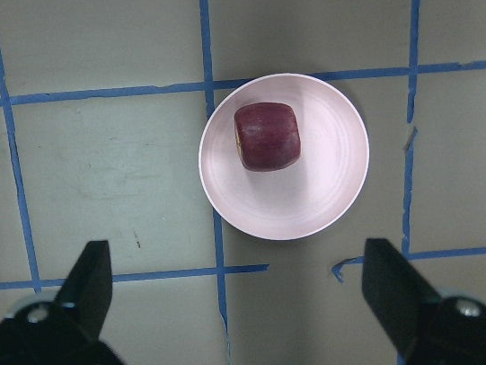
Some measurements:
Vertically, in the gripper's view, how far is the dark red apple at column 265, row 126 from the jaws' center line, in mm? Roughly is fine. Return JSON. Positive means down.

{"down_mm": -4}

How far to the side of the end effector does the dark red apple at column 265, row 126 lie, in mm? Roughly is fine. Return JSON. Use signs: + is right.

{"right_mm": 43}

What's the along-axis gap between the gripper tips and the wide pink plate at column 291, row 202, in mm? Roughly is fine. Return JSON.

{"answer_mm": 346}

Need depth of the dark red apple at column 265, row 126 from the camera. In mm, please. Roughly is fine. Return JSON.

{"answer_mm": 425}

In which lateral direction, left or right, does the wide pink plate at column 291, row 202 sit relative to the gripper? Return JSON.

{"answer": "right"}

